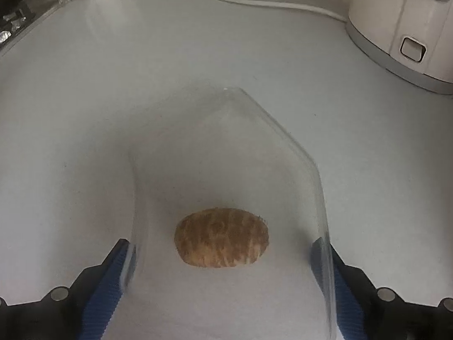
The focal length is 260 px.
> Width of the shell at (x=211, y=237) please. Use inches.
About 1.1 inches
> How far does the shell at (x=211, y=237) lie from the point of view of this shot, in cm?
About 10.7 centimeters
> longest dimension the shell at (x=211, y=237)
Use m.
About 0.044 meters
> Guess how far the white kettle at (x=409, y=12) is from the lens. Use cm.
About 12.3 centimeters
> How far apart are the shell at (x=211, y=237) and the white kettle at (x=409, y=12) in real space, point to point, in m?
About 0.209 meters
